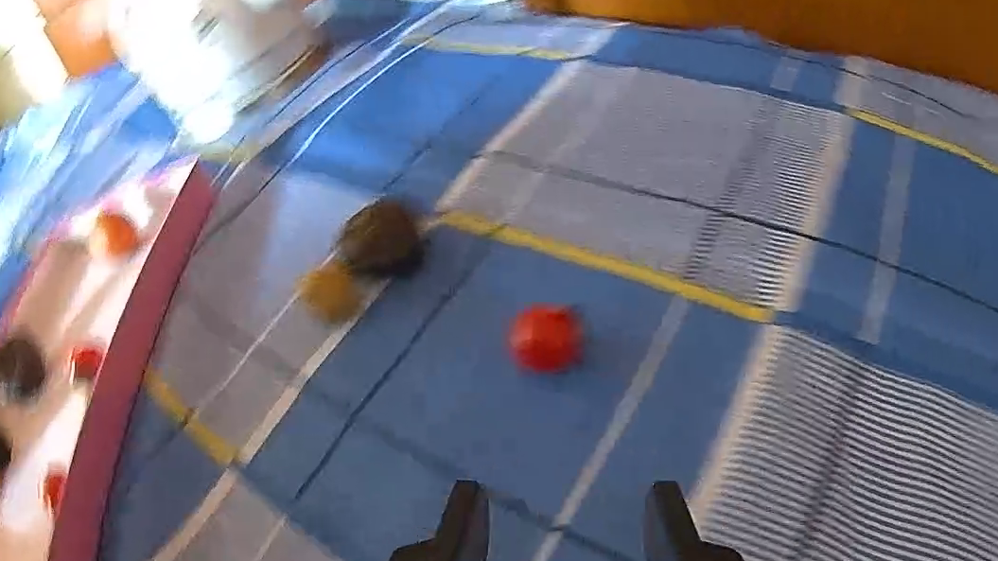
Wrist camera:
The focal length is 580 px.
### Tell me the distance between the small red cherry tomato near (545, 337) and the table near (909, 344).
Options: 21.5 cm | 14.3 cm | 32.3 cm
14.3 cm

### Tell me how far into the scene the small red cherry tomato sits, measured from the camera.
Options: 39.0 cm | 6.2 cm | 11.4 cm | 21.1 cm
21.1 cm

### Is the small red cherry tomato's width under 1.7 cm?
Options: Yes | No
No

